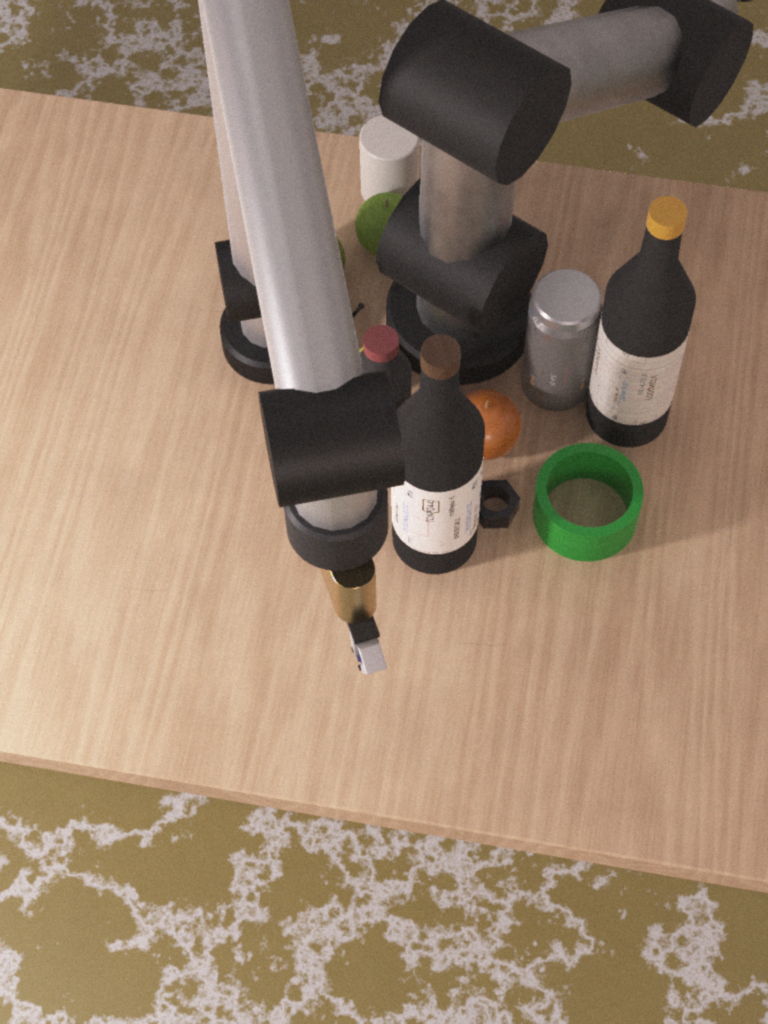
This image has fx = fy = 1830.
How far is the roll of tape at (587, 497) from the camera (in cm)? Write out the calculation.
Real size ≈ 10.4 cm
Edges: (576, 559), (598, 444)
Apparent size = √((598 − 576)² + (559 − 444)²) = 117 px
Distance = focal length × real size ÷ apparent size = 1830 × 10.4 ÷ 117 = 162.7 cm
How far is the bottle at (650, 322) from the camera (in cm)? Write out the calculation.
Real size ≈ 7.3 cm
Edges: (602, 312), (688, 330)
Apparent size = √((688 − 602)² + (330 − 312)²) = 88 px
Distance = focal length × real size ÷ apparent size = 1830 × 7.3 ÷ 88 = 151.8 cm
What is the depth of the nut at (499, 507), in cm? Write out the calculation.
Real size ≈ 4.3 cm
Edges: (499, 480), (499, 527)
Apparent size = 527 − 480 = 47 px
Distance = focal length × real size ÷ apparent size = 1830 × 4.3 ÷ 47 = 167.4 cm
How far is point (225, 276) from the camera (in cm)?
159.8
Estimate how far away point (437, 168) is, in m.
1.498
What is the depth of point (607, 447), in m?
1.621
